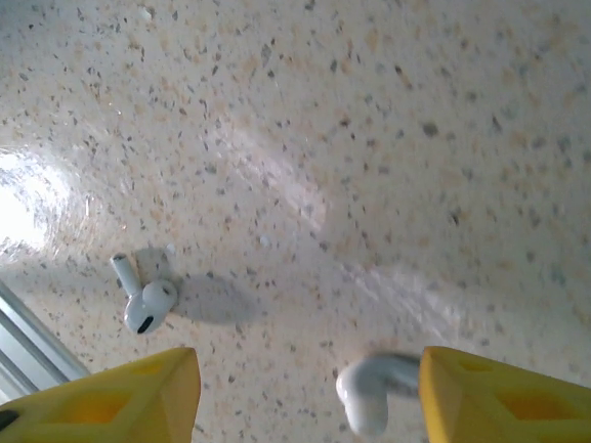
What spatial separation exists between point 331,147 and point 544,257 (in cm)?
6.3

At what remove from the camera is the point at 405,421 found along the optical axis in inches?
5.20

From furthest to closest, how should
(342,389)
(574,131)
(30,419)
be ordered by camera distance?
(342,389) → (574,131) → (30,419)

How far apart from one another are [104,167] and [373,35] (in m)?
0.11

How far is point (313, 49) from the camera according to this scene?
4.27 inches

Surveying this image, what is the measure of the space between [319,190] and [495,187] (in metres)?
0.05

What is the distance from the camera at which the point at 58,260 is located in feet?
0.60

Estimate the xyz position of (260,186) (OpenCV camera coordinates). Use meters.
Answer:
(-0.011, -0.011, 0.128)

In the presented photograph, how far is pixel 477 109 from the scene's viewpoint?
9.7 cm

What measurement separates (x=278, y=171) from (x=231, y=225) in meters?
0.03

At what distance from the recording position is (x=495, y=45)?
3.59 inches

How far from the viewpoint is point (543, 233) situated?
3.89 inches

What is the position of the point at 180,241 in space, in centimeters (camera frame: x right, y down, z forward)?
(-4.2, 0.8, 14.9)

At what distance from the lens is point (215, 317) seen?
6.03 inches

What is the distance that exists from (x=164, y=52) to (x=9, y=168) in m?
0.10

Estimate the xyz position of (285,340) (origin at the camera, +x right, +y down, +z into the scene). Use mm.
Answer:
(-4, 42, 142)

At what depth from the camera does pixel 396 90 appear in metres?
0.10

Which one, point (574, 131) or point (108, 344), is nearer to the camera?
point (574, 131)

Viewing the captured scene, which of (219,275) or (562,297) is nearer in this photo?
(562,297)

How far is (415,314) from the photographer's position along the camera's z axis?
0.12m

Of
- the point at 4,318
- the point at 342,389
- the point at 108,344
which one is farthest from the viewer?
the point at 4,318

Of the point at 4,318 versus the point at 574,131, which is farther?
the point at 4,318

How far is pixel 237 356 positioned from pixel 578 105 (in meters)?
0.13
